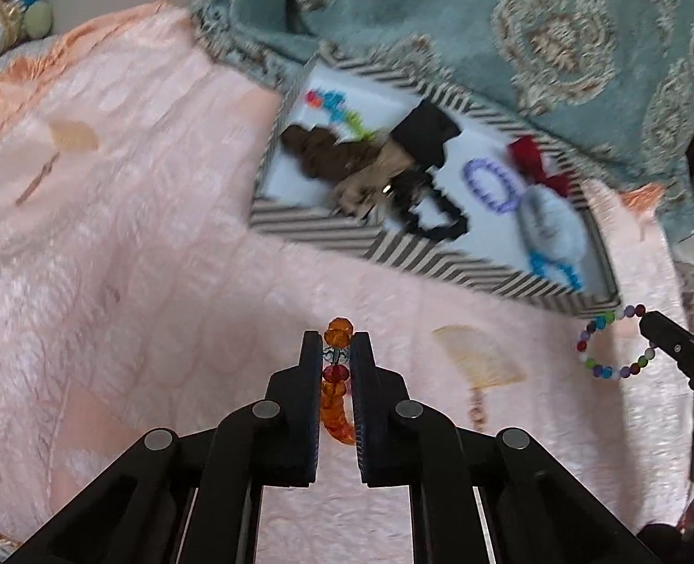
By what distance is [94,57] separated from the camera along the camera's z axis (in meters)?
0.25

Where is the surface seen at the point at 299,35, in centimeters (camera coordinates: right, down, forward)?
(-5.6, -29.8, 34.3)

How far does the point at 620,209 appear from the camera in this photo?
0.39m

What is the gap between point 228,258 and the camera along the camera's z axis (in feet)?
0.66

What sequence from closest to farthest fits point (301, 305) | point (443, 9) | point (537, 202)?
point (301, 305), point (537, 202), point (443, 9)

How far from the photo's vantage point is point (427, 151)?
0.889 ft

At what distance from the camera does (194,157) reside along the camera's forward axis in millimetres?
228

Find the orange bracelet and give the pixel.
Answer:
(336,389)

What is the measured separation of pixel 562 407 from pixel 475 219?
0.573ft

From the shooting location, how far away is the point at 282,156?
25.1 centimetres

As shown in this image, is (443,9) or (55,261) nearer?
(55,261)

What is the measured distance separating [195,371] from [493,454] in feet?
0.48

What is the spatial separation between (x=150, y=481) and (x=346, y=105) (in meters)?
0.34

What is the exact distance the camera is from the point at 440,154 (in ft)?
0.91

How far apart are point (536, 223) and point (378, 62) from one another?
25.9 centimetres

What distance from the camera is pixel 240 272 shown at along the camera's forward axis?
20.0 cm

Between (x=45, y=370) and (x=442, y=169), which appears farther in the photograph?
(x=442, y=169)

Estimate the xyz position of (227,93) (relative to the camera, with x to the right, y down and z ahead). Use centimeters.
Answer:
(-11.0, -17.4, 27.6)
